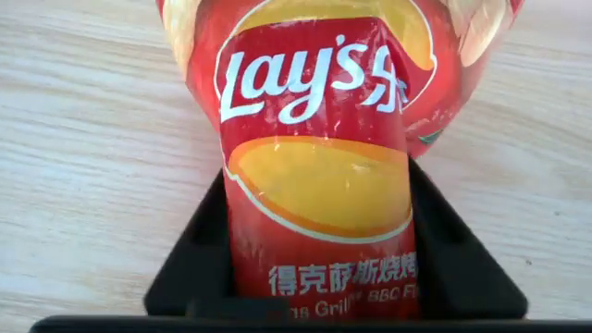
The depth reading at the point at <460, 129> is 16.3 centimetres.
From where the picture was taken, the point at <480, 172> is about 15.5 centimetres away.
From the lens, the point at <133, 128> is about 15.5 centimetres away.
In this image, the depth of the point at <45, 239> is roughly 14.0 centimetres.
